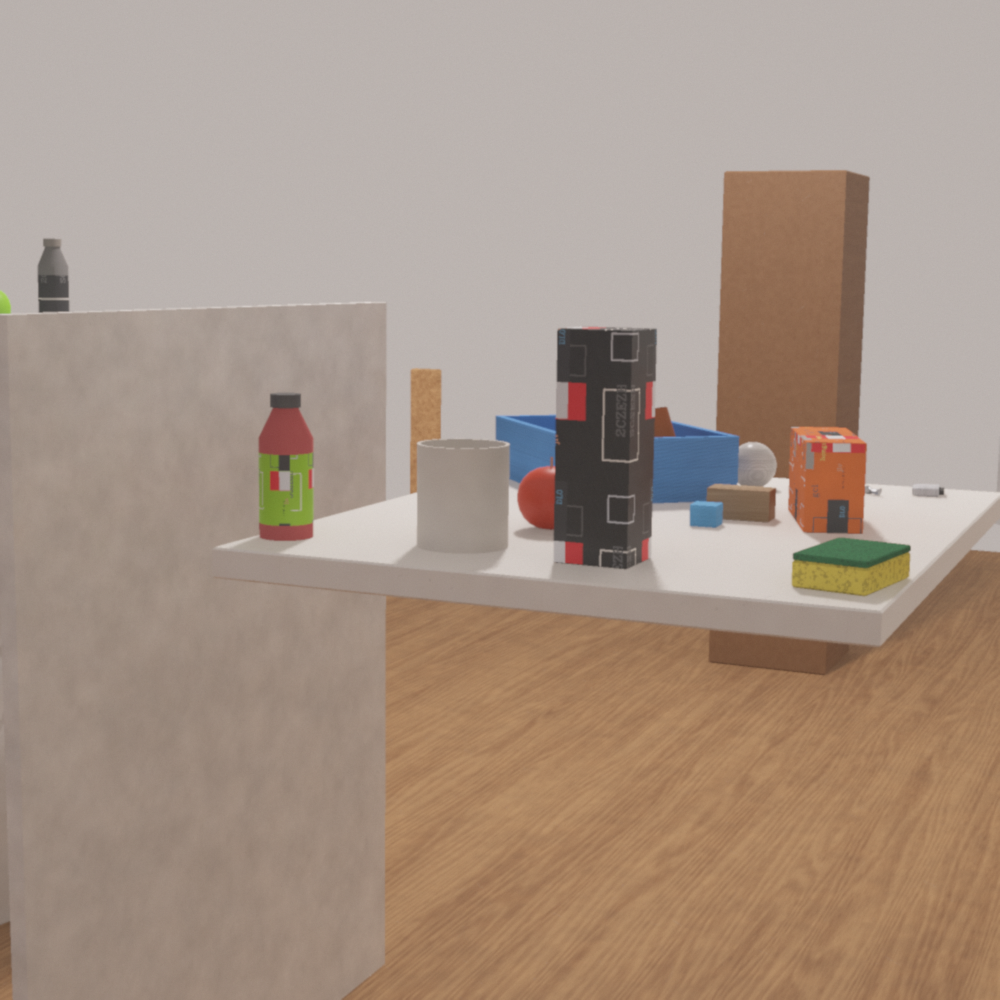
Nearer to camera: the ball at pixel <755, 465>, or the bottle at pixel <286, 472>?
The bottle
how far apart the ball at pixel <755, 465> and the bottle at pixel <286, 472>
About 2 feet
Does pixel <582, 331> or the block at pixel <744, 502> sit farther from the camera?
The block at pixel <744, 502>
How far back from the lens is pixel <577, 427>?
About 5 feet
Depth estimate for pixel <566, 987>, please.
About 8 feet
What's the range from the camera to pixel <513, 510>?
About 6 feet
